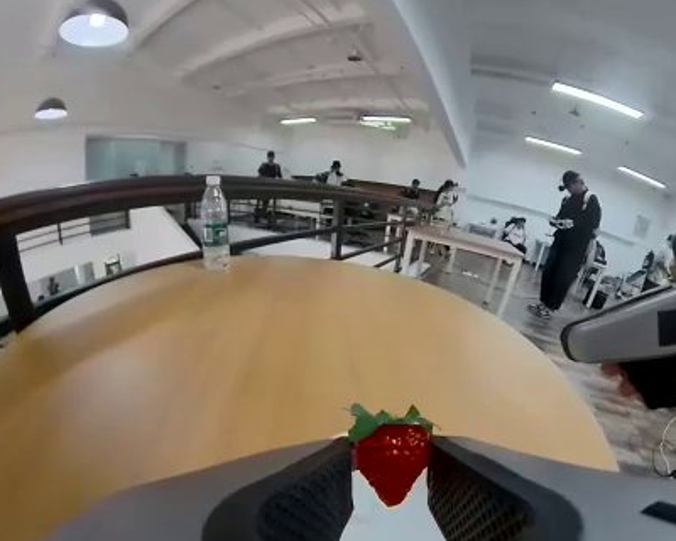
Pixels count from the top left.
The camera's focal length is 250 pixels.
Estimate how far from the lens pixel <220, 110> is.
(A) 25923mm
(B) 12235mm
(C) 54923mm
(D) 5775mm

D

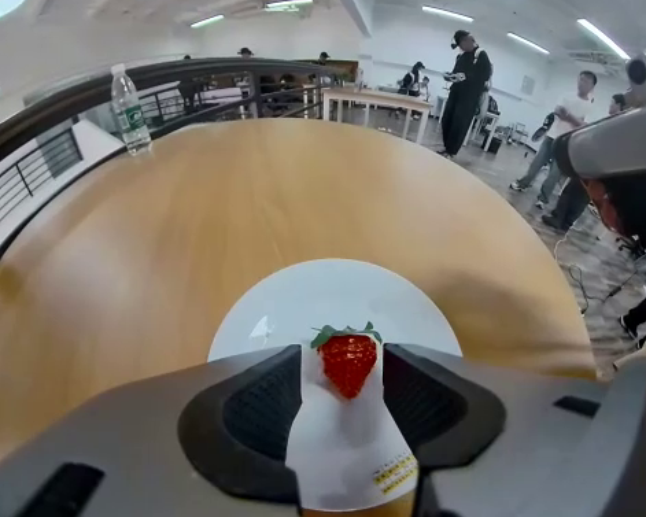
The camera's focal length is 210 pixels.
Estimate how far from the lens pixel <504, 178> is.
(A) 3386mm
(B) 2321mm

B

